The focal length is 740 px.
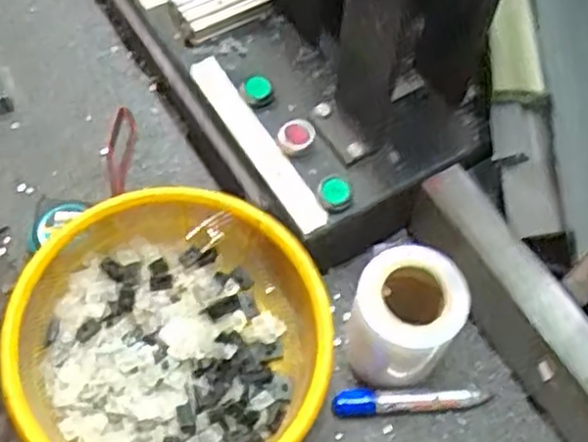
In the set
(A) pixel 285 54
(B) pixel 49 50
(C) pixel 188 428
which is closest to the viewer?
(C) pixel 188 428

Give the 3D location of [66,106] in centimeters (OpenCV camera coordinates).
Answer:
(-22.3, -11.2, 72.3)

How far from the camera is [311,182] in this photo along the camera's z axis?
587mm

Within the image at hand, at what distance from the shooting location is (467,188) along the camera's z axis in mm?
601

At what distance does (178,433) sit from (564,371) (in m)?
0.289

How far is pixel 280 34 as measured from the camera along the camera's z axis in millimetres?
656

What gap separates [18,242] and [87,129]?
0.427 ft

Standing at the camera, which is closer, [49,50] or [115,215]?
[115,215]

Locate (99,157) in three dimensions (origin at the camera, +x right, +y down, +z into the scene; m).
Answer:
(-0.180, -0.059, 0.683)

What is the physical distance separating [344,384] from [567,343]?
0.566 feet

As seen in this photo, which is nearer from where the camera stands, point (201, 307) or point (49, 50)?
point (201, 307)

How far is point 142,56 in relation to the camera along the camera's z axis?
28.60 inches

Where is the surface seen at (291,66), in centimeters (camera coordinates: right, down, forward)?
(-0.2, -13.4, 64.4)

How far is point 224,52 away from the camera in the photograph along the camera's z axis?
63.8cm

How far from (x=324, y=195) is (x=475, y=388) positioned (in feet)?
0.650

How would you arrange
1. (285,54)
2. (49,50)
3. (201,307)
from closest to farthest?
(201,307) → (285,54) → (49,50)

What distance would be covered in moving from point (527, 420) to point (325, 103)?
304 mm

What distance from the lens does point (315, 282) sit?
54.0cm

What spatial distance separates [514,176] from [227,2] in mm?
285

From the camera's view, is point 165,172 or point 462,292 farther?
point 165,172

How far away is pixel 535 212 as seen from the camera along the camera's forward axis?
0.576 meters

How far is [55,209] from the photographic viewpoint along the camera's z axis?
0.619m

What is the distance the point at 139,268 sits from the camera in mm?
586
